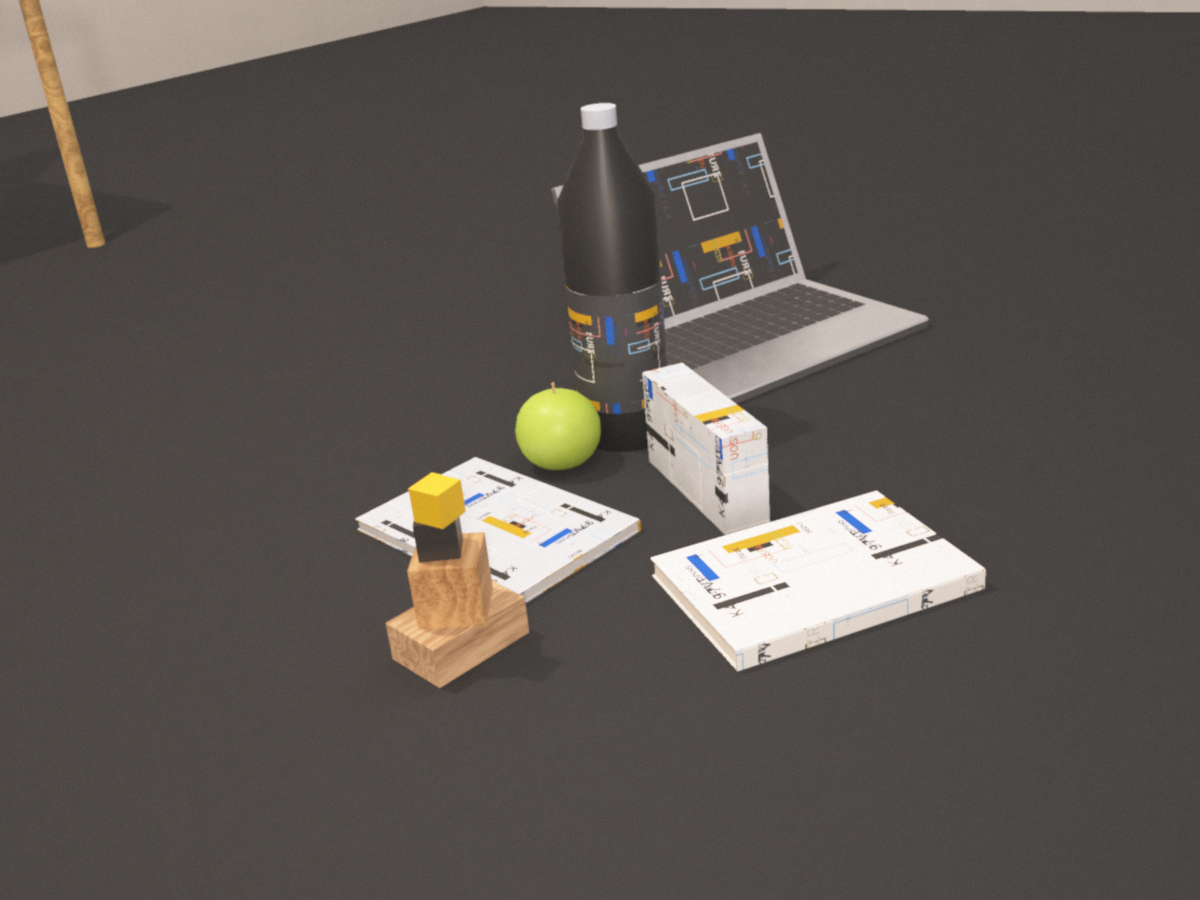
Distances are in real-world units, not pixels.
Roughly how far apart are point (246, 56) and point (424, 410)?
2831mm

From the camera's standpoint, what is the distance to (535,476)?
1149 millimetres

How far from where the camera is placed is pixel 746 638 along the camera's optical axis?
865 millimetres

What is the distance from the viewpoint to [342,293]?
5.506 ft

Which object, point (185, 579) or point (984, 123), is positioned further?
point (984, 123)

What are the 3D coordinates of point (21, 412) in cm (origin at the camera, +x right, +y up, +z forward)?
(-64.7, 4.2, 140.0)

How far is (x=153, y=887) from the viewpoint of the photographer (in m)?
0.726

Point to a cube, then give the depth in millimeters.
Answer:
[453, 587], 865 millimeters

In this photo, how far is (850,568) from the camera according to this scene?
3.060 ft

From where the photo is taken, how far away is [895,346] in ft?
4.420

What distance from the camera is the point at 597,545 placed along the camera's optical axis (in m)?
1.006

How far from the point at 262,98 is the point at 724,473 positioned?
2.493 meters

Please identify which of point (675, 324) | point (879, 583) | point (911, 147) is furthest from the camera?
point (911, 147)

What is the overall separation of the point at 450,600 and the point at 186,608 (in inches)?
10.21

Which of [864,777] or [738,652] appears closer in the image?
[864,777]

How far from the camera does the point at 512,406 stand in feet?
4.248

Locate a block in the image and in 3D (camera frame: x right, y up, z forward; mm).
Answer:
(437, 500), at (-109, -34, 840)

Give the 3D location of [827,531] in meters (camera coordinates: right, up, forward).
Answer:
(0.179, -0.064, 0.983)

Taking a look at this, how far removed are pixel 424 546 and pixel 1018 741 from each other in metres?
0.406
